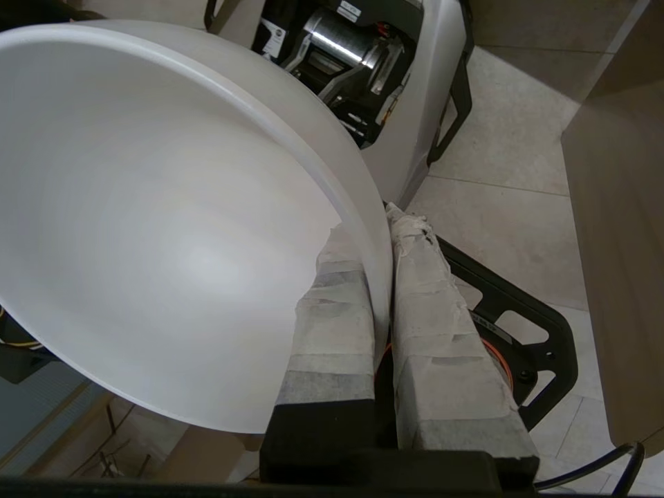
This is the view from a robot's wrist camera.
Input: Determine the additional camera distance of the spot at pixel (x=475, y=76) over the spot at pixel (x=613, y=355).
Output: About 63.8 cm
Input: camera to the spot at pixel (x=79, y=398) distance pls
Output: About 215.5 cm
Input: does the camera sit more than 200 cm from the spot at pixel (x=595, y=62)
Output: Nope
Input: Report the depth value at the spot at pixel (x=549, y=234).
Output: About 119.2 cm
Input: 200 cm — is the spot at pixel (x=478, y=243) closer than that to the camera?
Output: Yep
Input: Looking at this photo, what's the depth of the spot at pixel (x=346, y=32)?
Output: About 91.0 cm
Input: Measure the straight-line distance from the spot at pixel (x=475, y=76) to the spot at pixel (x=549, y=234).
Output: About 46.5 cm
